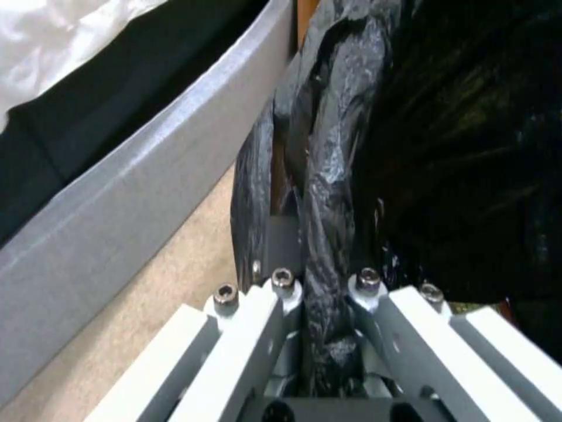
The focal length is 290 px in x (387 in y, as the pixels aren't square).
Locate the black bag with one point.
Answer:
[327, 193]

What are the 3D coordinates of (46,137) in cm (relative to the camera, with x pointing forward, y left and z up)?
(38.8, 32.0, 7.5)

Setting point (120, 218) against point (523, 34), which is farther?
point (120, 218)

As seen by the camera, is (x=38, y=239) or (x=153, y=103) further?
(x=153, y=103)

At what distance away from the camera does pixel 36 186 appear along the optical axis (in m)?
0.395

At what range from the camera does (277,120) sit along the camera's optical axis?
141mm

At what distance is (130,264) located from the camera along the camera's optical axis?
537 millimetres

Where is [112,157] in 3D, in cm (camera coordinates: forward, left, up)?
(46.8, 27.6, 6.5)

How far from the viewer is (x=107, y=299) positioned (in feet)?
1.720

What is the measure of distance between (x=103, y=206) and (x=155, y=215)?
10.2cm

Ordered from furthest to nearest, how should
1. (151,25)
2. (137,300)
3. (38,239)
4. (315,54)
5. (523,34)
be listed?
(137,300)
(151,25)
(38,239)
(523,34)
(315,54)

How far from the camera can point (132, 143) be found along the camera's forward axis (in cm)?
48.7

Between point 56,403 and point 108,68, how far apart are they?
0.401 m

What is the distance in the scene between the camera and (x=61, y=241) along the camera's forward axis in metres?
0.422

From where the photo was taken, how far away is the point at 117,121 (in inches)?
18.32

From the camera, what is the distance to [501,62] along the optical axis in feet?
0.544

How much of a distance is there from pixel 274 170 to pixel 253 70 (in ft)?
1.950

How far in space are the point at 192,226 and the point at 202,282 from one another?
11.3 centimetres
